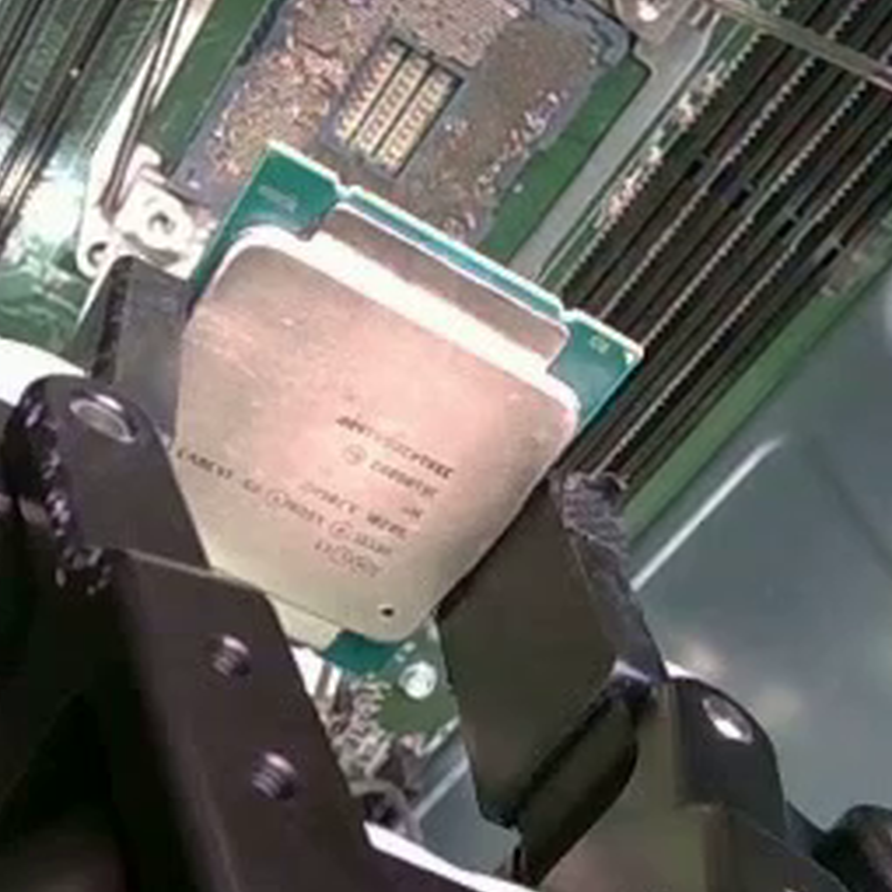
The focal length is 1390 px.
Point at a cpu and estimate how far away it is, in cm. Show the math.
Location: (376, 400)
Opposite edges: (188, 317), (518, 509)
Size in the image = √((518 - 188)² + (509 - 317)²) = 382 px
Physical size ≈ 4.2 cm
Depth = focal length × physical size / size in the image = 1390 × 4.2 / 382 = 15.3 cm
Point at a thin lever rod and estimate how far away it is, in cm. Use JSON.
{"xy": [844, 54], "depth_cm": 21.2}
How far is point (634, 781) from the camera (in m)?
0.12
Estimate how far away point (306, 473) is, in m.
0.15
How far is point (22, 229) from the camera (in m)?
0.23
